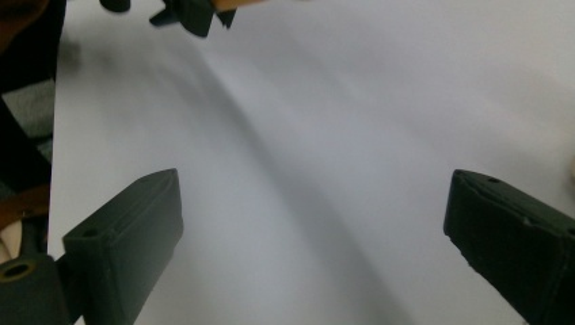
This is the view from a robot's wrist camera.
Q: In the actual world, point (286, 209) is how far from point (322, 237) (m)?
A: 0.028
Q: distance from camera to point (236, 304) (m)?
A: 0.154
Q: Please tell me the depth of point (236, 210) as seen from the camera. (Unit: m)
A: 0.185
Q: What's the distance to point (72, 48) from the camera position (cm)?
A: 32.3
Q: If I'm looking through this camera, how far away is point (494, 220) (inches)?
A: 2.9
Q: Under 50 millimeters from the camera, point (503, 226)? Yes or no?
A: no
